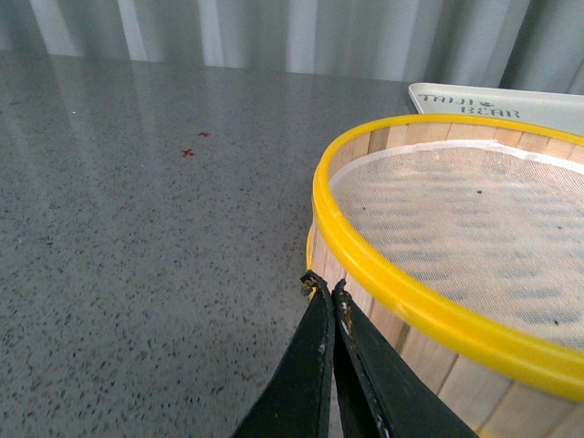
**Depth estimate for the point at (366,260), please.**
13.6 centimetres

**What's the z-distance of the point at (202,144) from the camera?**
37.7 centimetres

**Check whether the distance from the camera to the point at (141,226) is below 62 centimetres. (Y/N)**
Y

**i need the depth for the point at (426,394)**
6.3 centimetres

